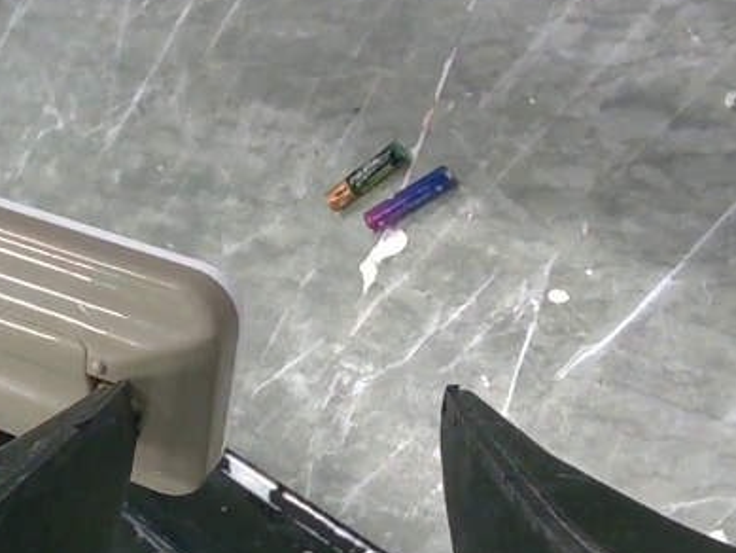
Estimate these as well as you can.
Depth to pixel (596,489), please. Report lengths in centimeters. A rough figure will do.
10 cm
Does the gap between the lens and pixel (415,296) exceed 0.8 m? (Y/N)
N
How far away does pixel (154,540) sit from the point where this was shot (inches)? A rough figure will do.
17 in
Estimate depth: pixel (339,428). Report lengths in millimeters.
380 mm
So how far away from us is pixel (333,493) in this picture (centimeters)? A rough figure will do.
38 cm
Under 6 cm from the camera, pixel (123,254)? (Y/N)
N
